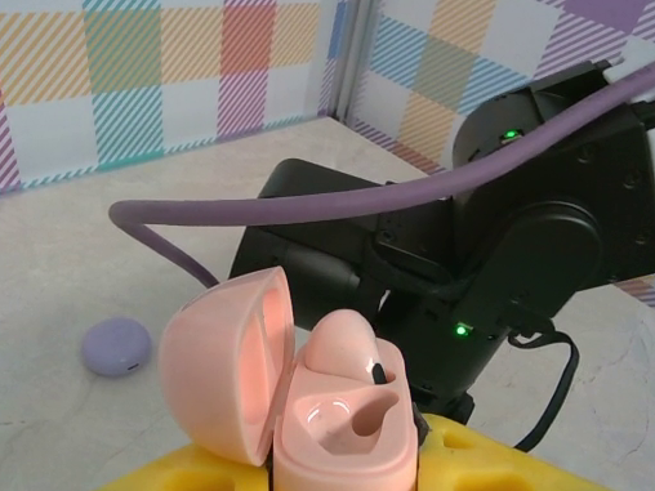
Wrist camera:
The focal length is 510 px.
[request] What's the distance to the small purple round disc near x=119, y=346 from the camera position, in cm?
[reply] 38.6
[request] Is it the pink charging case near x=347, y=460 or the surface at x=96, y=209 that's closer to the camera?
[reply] pink charging case near x=347, y=460
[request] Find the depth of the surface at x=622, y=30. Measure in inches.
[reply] 23.2
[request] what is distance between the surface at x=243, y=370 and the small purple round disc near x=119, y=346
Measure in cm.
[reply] 35.2
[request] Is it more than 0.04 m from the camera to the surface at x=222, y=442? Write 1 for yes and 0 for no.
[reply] 1
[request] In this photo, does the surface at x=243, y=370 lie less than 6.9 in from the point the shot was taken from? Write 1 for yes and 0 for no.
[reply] 1
